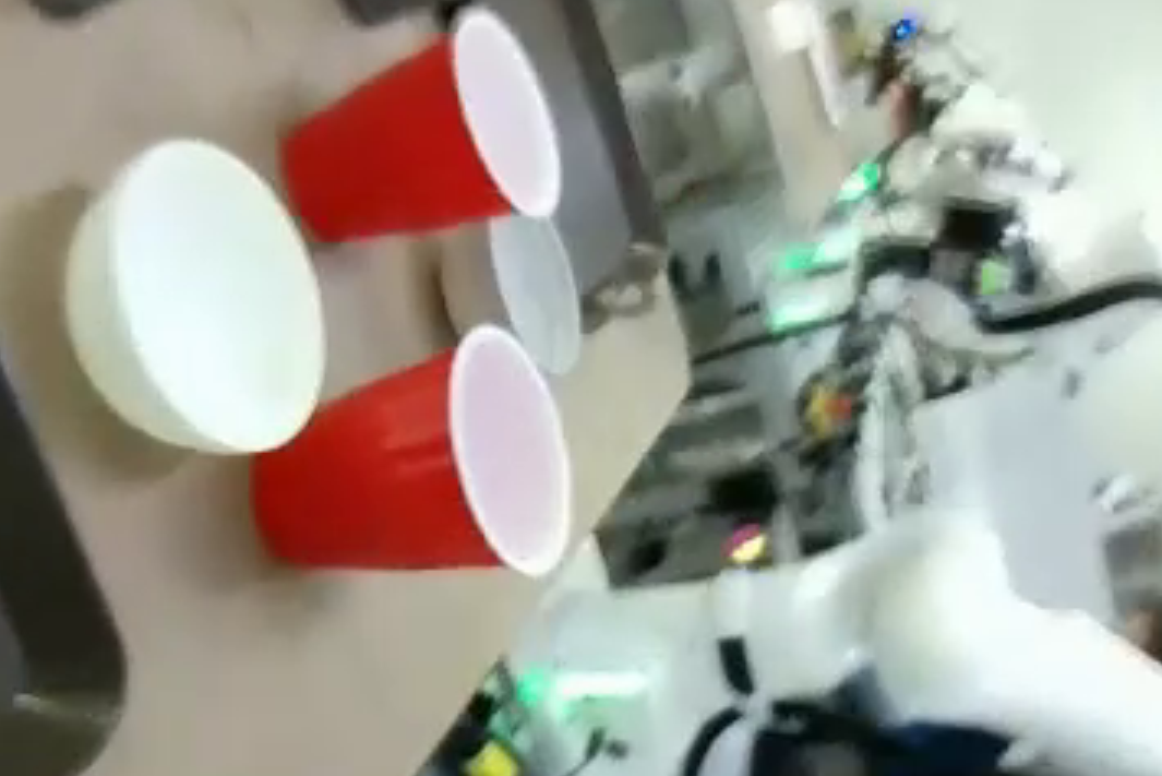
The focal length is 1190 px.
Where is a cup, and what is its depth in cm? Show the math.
Position in the image: (433, 466)
Edge pixels: (412, 368), (412, 568)
Apparent size = 568 - 368 = 200 px
Physical size ≈ 7.6 cm
Distance from the camera = focal length × physical size / apparent size = 1190 × 7.6 / 200 = 45.2 cm
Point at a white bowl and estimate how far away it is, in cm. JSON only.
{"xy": [191, 293], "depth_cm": 40.4}
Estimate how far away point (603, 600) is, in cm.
104.8
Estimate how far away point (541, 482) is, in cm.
49.2
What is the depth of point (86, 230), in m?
0.376
